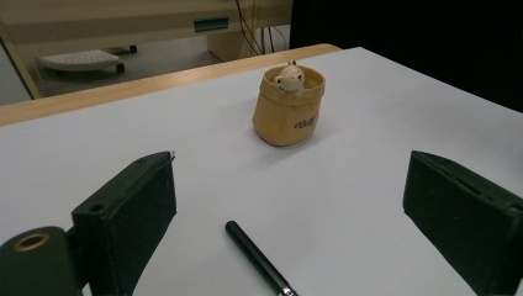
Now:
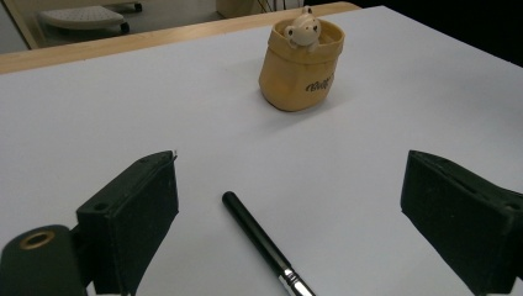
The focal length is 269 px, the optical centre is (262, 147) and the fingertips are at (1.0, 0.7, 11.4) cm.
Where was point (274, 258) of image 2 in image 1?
[273, 278]
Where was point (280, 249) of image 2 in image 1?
[278, 270]
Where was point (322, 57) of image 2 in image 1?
[307, 99]
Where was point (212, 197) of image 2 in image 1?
[216, 226]
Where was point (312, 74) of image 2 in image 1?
[299, 114]
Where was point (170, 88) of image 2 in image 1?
[173, 129]
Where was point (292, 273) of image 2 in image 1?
[290, 291]
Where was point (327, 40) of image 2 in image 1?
[311, 83]
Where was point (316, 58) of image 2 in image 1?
[302, 101]
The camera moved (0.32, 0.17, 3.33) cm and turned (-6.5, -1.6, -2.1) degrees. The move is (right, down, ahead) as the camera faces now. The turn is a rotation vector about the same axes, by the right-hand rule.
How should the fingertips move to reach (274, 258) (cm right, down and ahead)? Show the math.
Match in image 1: (273, 278)
Lens distortion: small
Without the rotation = (273, 278) rotated by (6.5, 1.6, 2.1) degrees = (276, 243)
Disparity in y = 243 − 258 = -15 px
Pixels from centre = 243 − 147 = 96 px
Depth = (focal length × move down − pixels from centre × move ahead) ÷ disparity = (269 × 0.17 − 96 × 3.33) ÷ (-15) = (45.73 − 319.68) ÷ (-15) = -273.95 ÷ (-15) = 18.3 cm
Right of the camera = (x − centre x) × depth ÷ focal length = (274 − 262) × 18.3 ÷ 269 = 0.8 cm
Down from the camera = (y − centre y) × depth ÷ focal length = (258 − 147) × 18.3 ÷ 269 = 7.6 cm
Offset = (right, down, depth) − fingertips = (0.8, 7.6, 18.3) − (1.0, 0.7, 11.4) = (-0.2, 6.9, 6.9) cm
Is that point where the fingertips would close? no
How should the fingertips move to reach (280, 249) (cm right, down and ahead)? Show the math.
Match in image 1: (278, 270)
Lens distortion: small
Without the rotation = (278, 270) rotated by (6.5, 1.6, 2.1) degrees = (281, 236)
Disparity in y = 236 − 249 = -13 px
Pixels from centre = 236 − 147 = 89 px
Depth = (focal length × move down − pixels from centre × move ahead) ÷ disparity = (269 × 0.17 − 89 × 3.33) ÷ (-13) = (45.73 − 296.37) ÷ (-13) = -250.64 ÷ (-13) = 19.3 cm
Right of the camera = (x − centre x) × depth ÷ focal length = (280 − 262) × 19.3 ÷ 269 = 1.3 cm
Down from the camera = (y − centre y) × depth ÷ focal length = (249 − 147) × 19.3 ÷ 269 = 7.3 cm
Offset = (right, down, depth) − fingertips = (1.3, 7.3, 19.3) − (1.0, 0.7, 11.4) = (0.3, 6.6, 7.9) cm
Is that point where the fingertips would close? no
